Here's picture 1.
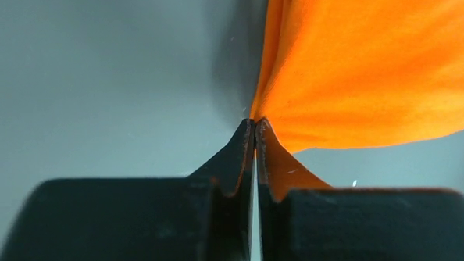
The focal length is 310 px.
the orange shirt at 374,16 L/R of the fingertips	Right
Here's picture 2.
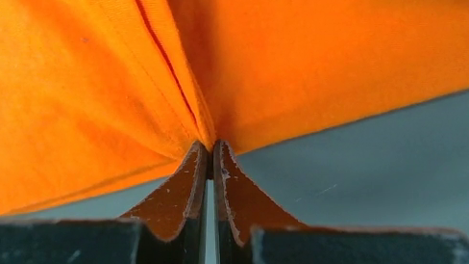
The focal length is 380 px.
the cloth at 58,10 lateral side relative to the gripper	Left
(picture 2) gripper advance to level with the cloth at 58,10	4.6 cm
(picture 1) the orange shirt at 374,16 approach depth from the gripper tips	4.5 cm
